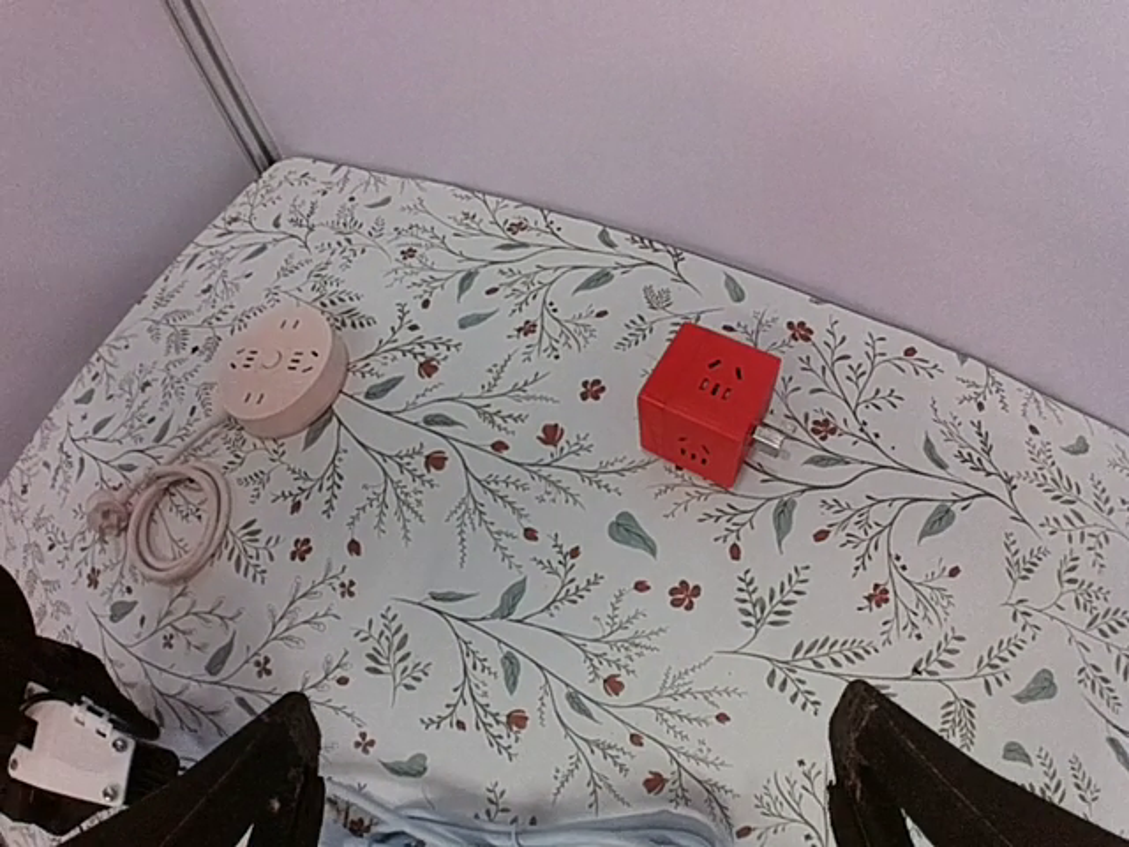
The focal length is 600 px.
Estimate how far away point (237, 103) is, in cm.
55.7
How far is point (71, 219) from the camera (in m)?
0.458
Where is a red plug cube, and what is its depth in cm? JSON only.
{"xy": [708, 392], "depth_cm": 29.9}
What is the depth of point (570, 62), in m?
0.348
